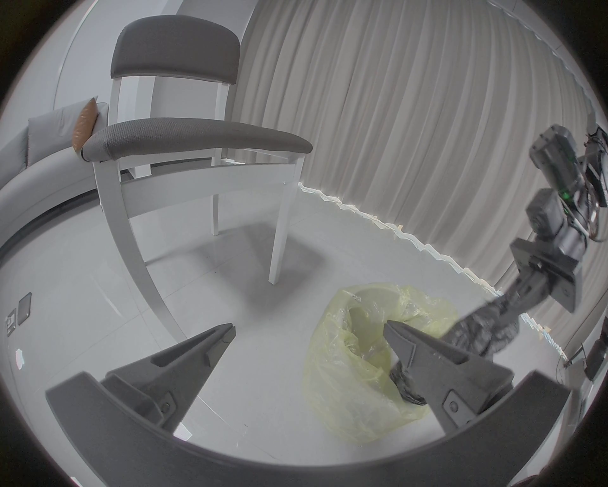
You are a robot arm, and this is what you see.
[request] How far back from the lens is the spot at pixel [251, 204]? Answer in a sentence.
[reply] The spot at pixel [251, 204] has a depth from the camera of 102.2 cm.
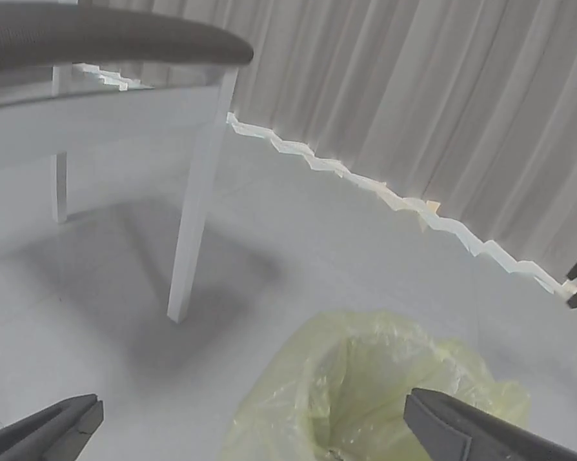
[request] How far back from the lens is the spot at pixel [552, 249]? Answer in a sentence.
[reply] The spot at pixel [552, 249] has a depth from the camera of 122.0 cm.
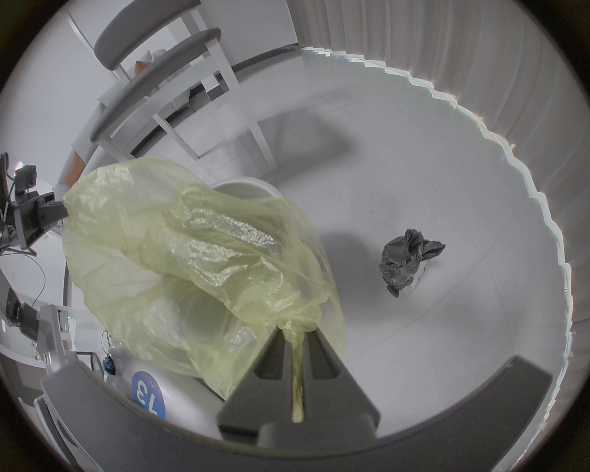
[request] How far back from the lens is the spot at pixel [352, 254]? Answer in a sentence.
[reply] The spot at pixel [352, 254] has a depth from the camera of 37.9 cm.
